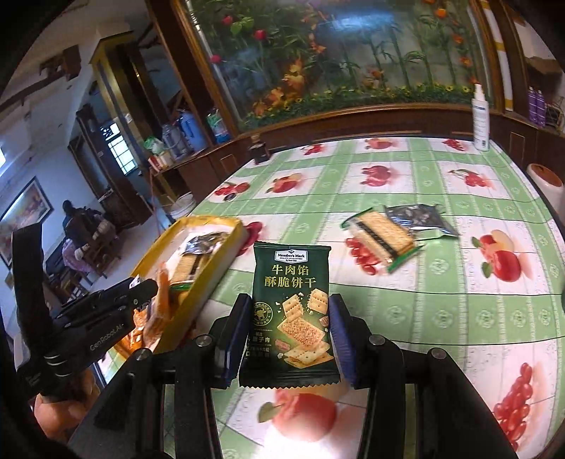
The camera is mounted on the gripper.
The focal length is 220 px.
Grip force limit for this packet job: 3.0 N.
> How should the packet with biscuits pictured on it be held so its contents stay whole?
Gently, without squeezing it hard.
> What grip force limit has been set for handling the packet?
The grip force limit is 3.0 N.
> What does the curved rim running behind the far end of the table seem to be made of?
Dark brown wood.
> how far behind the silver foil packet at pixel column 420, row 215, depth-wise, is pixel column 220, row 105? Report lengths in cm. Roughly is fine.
About 102 cm
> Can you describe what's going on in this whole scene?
Black gripper fingers are around a dark green biscuit packet above a table with a green and white fruit-print covering. Two more packets lie further back on the table, and a yellow box of snacks sits to the left. Behind the table are wooden trim, a large panel with plants and fruit, and a white bottle.
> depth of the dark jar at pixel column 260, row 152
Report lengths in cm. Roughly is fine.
About 65 cm
